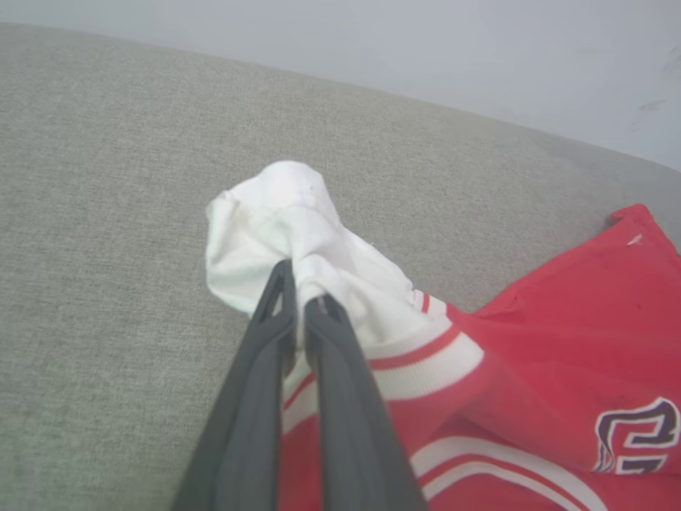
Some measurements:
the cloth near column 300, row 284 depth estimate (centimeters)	9
